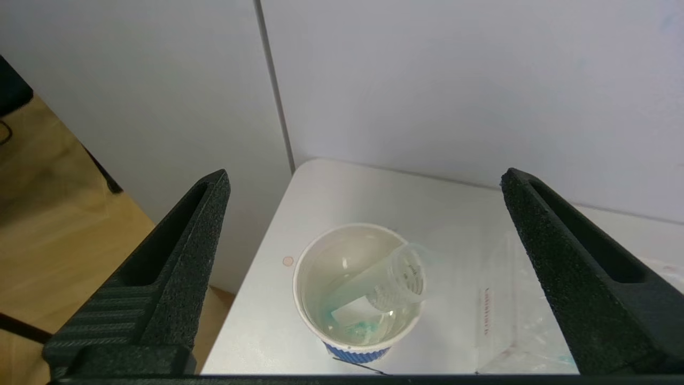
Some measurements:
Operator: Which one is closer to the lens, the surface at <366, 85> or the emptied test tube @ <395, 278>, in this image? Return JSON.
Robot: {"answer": "emptied test tube @ <395, 278>"}
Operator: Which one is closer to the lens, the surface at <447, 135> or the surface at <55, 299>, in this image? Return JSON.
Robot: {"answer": "surface at <447, 135>"}
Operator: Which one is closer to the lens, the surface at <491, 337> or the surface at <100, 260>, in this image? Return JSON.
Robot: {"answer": "surface at <491, 337>"}
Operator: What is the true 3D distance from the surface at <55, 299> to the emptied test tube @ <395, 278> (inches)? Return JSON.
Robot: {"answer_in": 56.3}
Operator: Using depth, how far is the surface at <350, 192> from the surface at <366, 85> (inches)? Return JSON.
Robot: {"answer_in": 4.5}
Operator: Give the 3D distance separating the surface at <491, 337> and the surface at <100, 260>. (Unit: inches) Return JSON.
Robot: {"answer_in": 55.4}
